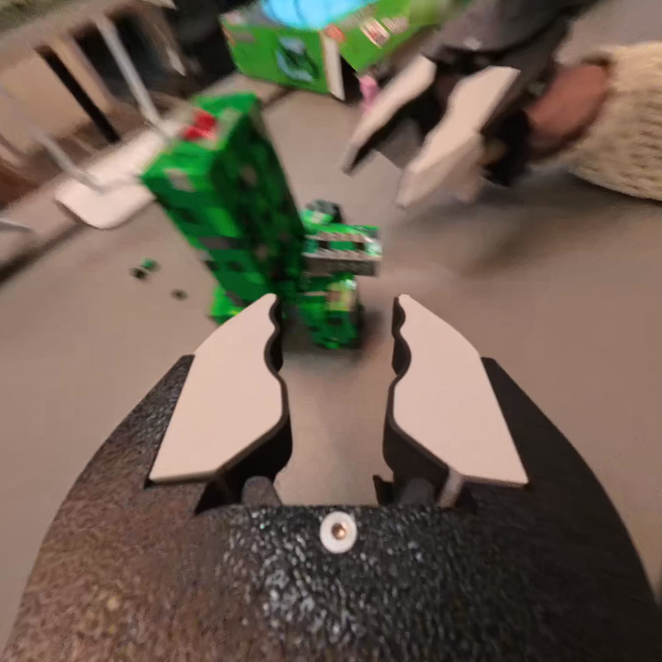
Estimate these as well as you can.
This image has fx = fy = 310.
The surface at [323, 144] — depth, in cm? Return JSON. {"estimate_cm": 38.4}
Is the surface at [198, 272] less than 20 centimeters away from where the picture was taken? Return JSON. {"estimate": false}
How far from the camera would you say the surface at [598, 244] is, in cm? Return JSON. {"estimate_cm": 22.9}
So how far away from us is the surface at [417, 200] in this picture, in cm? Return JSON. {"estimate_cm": 19.1}
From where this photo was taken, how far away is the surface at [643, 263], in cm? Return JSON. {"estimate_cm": 21.3}
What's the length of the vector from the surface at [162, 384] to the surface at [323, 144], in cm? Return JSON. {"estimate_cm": 39.5}
